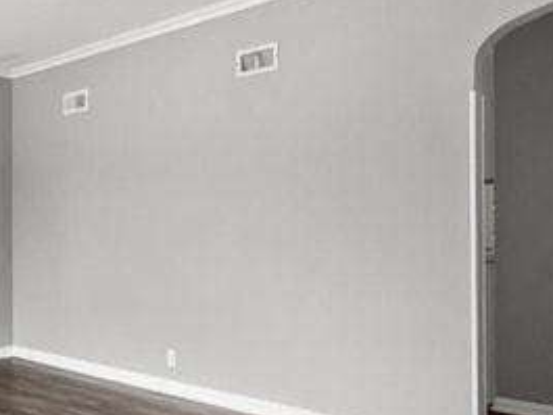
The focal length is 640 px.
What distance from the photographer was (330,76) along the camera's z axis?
407 cm

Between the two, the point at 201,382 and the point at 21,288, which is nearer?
the point at 201,382

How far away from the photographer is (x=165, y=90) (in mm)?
4823

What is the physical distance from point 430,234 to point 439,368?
708 mm

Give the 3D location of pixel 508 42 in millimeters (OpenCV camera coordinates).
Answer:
(1459, -1076, 4749)

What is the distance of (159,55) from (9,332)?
9.90ft

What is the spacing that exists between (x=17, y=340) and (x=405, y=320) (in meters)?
3.78

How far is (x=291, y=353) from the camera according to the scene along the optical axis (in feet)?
13.6

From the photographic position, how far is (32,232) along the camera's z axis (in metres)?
5.69

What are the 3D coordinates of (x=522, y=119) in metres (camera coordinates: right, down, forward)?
(1.54, -0.56, 4.71)

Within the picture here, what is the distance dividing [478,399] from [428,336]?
381mm

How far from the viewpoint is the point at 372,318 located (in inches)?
153

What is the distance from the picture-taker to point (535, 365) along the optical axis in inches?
181

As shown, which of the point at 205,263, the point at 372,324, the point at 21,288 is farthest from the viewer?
the point at 21,288

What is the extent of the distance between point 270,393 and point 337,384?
49 cm

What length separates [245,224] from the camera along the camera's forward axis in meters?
4.38

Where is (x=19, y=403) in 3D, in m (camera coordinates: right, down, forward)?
(-1.80, 1.39, 4.24)

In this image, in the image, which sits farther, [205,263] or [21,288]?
[21,288]

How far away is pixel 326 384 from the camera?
4.01 meters

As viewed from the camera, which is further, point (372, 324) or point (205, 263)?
point (205, 263)

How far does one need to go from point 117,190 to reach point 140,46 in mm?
1147

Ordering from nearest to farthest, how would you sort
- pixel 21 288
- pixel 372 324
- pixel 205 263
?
pixel 372 324 < pixel 205 263 < pixel 21 288

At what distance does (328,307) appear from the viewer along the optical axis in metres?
4.03
